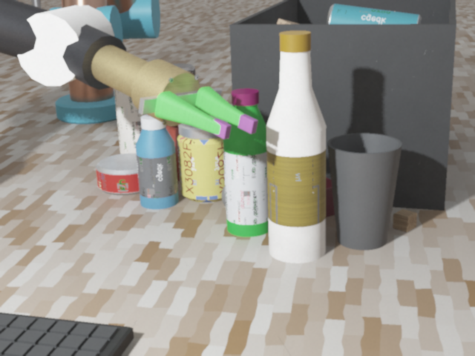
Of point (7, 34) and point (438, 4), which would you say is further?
point (438, 4)

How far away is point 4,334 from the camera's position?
1.924ft

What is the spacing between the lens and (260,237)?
2.609 feet

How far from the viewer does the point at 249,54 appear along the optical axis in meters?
0.853

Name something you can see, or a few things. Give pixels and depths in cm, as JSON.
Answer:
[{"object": "cup", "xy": [363, 187], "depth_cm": 72.3}]

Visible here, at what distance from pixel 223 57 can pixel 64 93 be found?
1.730 ft

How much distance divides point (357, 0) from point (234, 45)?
0.387 meters

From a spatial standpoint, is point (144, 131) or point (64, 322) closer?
point (64, 322)

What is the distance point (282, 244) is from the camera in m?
0.730

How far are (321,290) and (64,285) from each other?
25.3 centimetres

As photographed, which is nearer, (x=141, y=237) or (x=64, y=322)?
(x=64, y=322)

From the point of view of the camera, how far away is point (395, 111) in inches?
32.58

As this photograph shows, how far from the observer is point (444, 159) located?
0.830 m

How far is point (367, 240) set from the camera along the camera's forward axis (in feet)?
2.457

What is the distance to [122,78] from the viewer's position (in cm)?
71.3

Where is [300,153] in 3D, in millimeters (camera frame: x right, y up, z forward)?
(62, 24, 692)

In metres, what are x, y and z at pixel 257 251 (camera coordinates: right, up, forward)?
(0.022, -0.079, 0.762)

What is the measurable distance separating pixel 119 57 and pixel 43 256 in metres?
0.231
